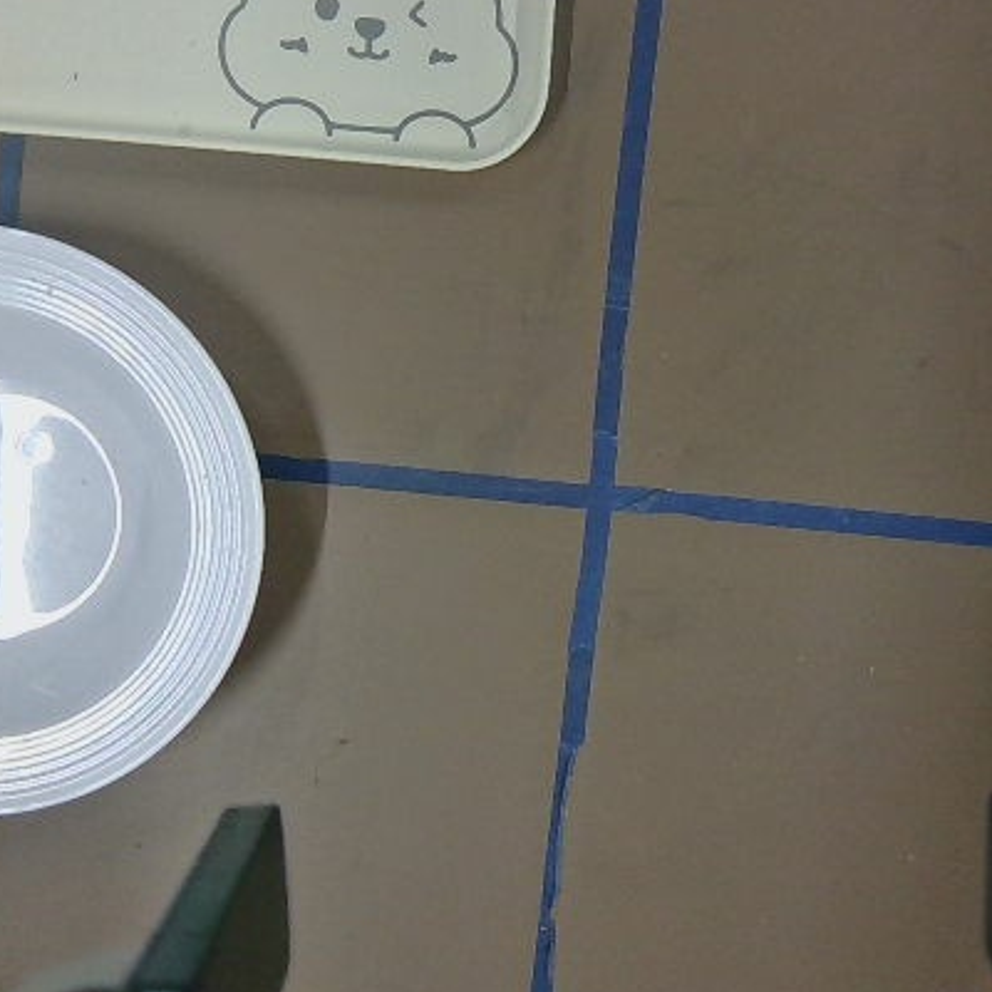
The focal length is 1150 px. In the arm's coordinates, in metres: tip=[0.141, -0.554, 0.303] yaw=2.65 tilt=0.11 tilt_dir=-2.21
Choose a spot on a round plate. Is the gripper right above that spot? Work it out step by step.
Round plate: at (6, 489)
Where the gripper would land: (564, 553)
Error right in the picture ~ -0.220 m
Error up in the picture ~ 0.032 m
Picture right, in the arm's axes = (cos(yaw), sin(yaw)) = (cos(2.65), sin(2.65)) = (-0.882, 0.472)
Picture up, in the arm's axes = (-sin(yaw), cos(yaw)) = (-0.472, -0.882)
Move = error right * picture right + error up * picture up = -0.220 * (-0.882, 0.472) + 0.032 * (-0.472, -0.882) = (0.179, -0.132) m
Target = tip + move = (0.141, -0.554) + (0.179, -0.132) = (0.320, -0.686) m
Length of the move = sqrt(0.179**2 + (-0.132)**2) = 0.222 m
Lined up (within 0.02 m)? 0.222 >= 0.02, so no
